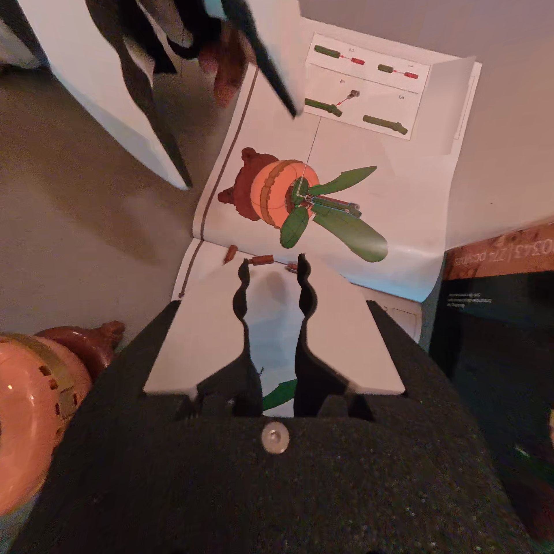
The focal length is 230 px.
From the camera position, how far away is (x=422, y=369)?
0.068m

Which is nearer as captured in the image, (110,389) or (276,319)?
(110,389)

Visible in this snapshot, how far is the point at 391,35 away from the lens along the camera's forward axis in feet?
0.617

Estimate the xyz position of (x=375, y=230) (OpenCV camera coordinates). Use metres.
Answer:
(0.072, -0.035, 0.171)

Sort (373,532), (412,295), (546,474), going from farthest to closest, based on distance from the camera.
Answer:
(412,295) > (546,474) > (373,532)

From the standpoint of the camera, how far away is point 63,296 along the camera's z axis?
0.174m

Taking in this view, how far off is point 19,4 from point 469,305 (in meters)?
0.238

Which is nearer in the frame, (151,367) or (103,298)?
(151,367)

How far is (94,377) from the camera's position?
0.467 feet

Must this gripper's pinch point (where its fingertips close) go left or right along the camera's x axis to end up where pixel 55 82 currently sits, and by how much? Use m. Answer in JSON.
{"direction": "left", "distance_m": 0.177}

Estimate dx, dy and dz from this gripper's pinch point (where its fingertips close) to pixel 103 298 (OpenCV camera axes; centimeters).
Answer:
(-12.9, 2.6, 3.1)

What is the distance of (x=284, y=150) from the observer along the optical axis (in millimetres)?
182

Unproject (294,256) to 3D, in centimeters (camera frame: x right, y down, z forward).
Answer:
(1.3, -1.5, 17.2)

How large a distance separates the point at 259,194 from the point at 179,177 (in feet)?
0.280

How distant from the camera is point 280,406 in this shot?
6.57 inches

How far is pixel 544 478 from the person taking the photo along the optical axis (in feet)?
0.286

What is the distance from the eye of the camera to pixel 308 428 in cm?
5.1

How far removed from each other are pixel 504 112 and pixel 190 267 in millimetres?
272

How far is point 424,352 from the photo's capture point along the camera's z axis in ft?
0.238

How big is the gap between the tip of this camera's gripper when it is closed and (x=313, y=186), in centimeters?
7.3

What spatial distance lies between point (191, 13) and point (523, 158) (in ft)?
0.809

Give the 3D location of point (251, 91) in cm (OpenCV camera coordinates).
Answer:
(-2.0, -14.7, 18.5)

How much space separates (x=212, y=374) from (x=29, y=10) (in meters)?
0.130

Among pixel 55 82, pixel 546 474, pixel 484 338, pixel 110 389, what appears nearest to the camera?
pixel 110 389

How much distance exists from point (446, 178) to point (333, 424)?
205mm

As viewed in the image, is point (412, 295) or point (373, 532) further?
point (412, 295)

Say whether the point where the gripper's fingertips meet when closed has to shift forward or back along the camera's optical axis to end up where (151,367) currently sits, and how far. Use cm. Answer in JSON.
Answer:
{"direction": "back", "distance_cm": 7.6}
